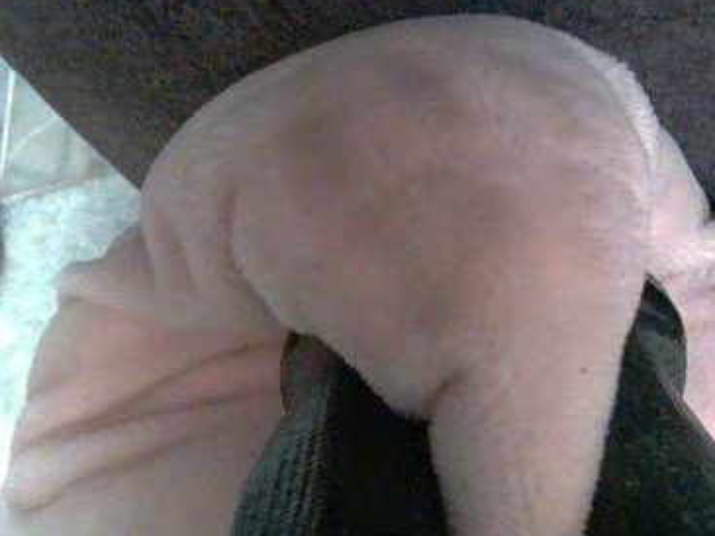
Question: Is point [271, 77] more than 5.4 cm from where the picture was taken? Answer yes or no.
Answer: Yes.

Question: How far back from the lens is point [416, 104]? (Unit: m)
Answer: 0.067

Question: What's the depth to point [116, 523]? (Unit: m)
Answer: 0.116

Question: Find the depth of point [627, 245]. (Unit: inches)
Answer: 2.4

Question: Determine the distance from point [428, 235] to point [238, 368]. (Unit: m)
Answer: 0.056

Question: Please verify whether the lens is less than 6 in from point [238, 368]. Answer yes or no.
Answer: Yes.

